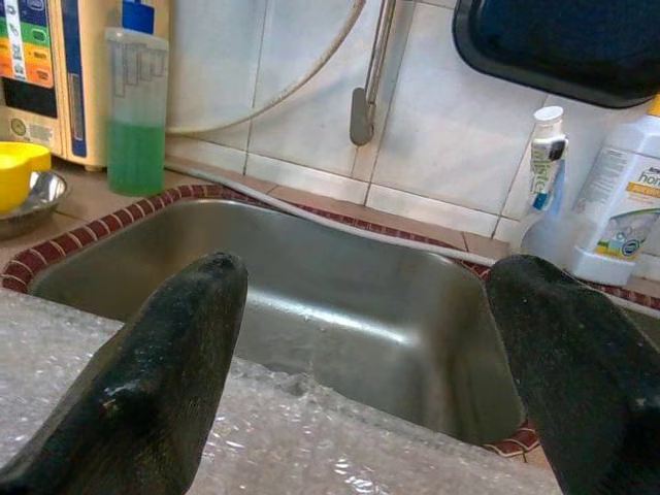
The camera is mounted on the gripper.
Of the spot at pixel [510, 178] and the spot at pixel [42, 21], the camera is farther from the spot at pixel [510, 178].
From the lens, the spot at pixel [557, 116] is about 44.4 centimetres away.
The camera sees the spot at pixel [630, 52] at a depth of 46.3 centimetres.
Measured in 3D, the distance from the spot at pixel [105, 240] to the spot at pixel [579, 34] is 56.2 centimetres.
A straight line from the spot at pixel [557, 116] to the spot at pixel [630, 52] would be 12.4 centimetres long.
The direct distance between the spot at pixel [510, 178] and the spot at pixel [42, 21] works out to 59.3 centimetres.
